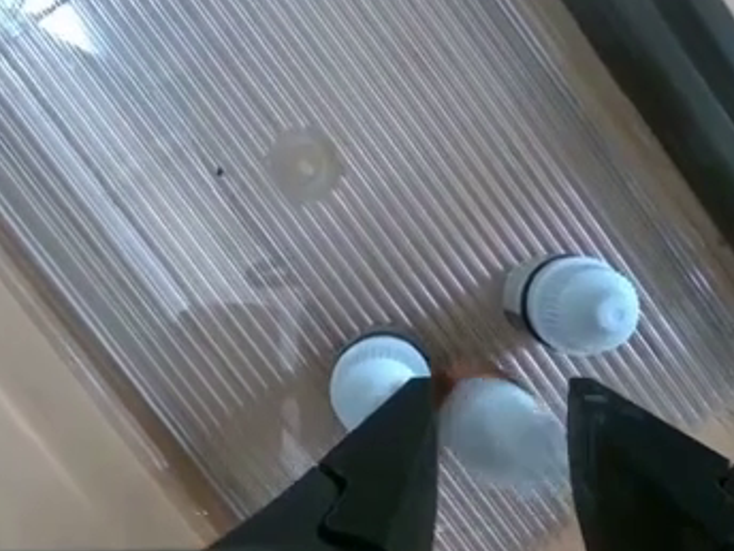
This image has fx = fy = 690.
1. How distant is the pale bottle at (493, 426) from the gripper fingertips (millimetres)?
37 mm
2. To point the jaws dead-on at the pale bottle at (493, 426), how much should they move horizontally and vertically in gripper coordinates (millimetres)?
2 mm right, 22 mm down
